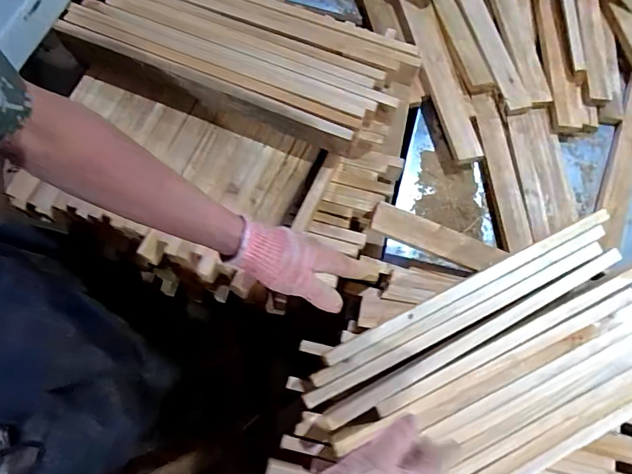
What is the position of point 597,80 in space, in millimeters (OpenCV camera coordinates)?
(583, -323, 882)

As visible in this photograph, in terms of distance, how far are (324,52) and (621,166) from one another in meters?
0.630

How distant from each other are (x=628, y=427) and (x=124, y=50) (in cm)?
98.9

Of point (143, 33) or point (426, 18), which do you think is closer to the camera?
point (143, 33)

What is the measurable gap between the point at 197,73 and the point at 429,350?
532 millimetres

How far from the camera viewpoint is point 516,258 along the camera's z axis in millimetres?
642

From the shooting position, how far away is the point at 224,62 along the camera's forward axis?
2.164 ft

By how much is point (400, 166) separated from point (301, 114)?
0.195 metres

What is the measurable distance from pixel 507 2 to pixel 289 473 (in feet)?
3.354

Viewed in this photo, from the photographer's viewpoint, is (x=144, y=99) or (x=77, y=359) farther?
(x=144, y=99)

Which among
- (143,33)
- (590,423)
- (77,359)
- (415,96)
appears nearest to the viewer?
(77,359)

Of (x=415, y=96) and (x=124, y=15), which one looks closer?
(x=124, y=15)

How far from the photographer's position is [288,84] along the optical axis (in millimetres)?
649

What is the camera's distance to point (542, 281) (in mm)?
631

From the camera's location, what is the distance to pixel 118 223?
0.611 meters

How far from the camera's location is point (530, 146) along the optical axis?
84.0cm

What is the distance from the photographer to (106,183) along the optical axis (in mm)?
411

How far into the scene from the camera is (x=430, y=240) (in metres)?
0.678

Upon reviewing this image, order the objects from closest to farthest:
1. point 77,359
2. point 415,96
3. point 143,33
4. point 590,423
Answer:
1. point 77,359
2. point 590,423
3. point 143,33
4. point 415,96

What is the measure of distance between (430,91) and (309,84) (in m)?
0.328

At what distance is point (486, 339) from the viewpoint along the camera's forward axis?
2.001 feet

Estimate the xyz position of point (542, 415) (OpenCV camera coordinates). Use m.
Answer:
(0.312, 0.246, 0.588)

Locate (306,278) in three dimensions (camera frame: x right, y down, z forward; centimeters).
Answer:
(-1.1, 4.6, 47.9)
